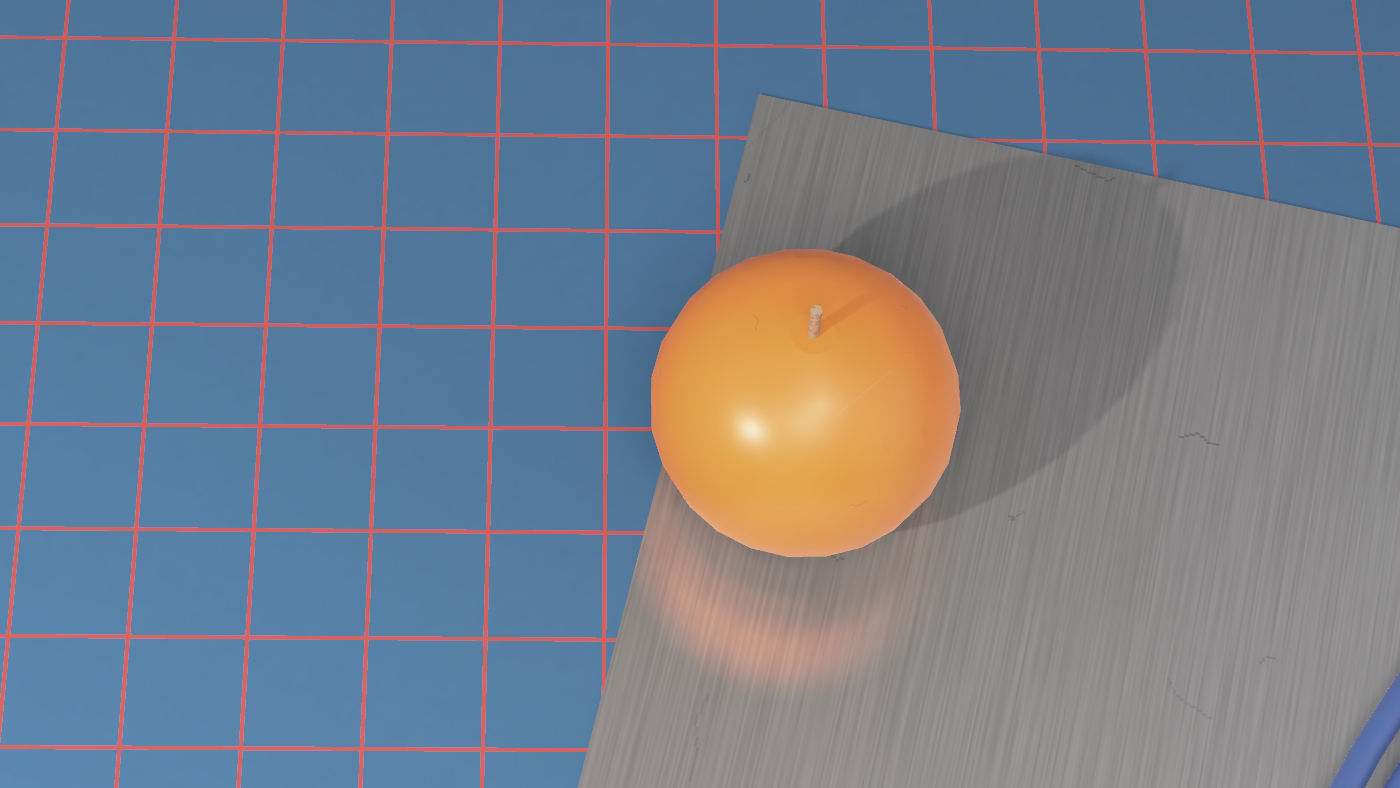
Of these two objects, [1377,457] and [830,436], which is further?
[1377,457]

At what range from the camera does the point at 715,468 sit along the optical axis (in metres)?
0.72

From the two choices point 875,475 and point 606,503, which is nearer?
point 875,475

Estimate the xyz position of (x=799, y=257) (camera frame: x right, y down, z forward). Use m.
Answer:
(0.021, -0.029, 0.735)

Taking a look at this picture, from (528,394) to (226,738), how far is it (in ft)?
0.35

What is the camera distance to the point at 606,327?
789mm

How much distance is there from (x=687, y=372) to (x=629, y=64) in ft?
0.41

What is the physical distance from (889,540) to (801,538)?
1.65 inches

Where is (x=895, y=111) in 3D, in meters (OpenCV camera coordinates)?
(0.047, -0.068, 0.819)

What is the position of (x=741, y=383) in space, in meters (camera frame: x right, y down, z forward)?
(0.009, -0.002, 0.717)

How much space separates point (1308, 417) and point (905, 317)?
0.11m

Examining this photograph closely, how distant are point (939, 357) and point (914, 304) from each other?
0.043ft

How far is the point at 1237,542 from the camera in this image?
0.77 metres

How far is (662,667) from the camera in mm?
749

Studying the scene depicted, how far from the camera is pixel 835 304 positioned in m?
0.72

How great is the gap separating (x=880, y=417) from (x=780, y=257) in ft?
0.15

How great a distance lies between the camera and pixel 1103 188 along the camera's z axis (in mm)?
810

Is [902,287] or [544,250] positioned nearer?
[902,287]

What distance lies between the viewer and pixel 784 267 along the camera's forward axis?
2.399ft

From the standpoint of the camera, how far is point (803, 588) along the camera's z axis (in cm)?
75.9

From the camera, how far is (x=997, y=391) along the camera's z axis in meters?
0.78
